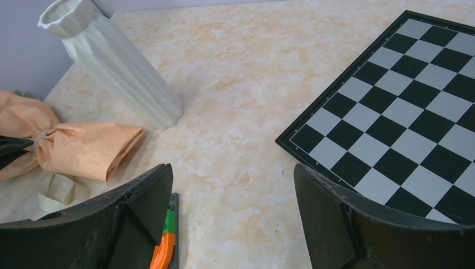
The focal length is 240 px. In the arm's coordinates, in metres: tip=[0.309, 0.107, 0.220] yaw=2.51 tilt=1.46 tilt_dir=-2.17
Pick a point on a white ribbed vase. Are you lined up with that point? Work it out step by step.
White ribbed vase: at (101, 49)
Where the gripper would land if it went straight down: (284, 236)
Error right in the image ≈ -0.189 m
Error up in the image ≈ 0.211 m
Image right, in the arm's axes = (cos(yaw), sin(yaw)) = (cos(2.51), sin(2.51)) = (-0.807, 0.590)
Image up, in the arm's axes = (-sin(yaw), cos(yaw)) = (-0.590, -0.807)
Move = error right × image right + error up × image up = -0.189 × (-0.807, 0.590) + 0.211 × (-0.590, -0.807) = (0.028, -0.282) m
Goal = tip + move = (0.309, 0.107) + (0.028, -0.282) = (0.337, -0.175) m
Distance to move = √(0.028² + (-0.282)²) = 0.283 m
Lined up (within 0.02 m)? 0.283 ≥ 0.02, so no
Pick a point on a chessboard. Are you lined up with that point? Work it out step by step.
Chessboard: at (383, 133)
Where the gripper would land if it went straight down: (284, 236)
Error right in the image ≈ 0.148 m
Error up in the image ≈ 0.112 m
Image right, in the arm's axes = (cos(yaw), sin(yaw)) = (cos(2.51), sin(2.51)) = (-0.807, 0.590)
Image up, in the arm's axes = (-sin(yaw), cos(yaw)) = (-0.590, -0.807)
Move = error right × image right + error up × image up = 0.148 × (-0.807, 0.590) + 0.112 × (-0.590, -0.807) = (-0.186, -0.003) m
Goal = tip + move = (0.309, 0.107) + (-0.186, -0.003) = (0.123, 0.104) m
Distance to move = √((-0.186)² + (-0.003)²) = 0.186 m
Lined up (within 0.02 m)? 0.186 ≥ 0.02, so no
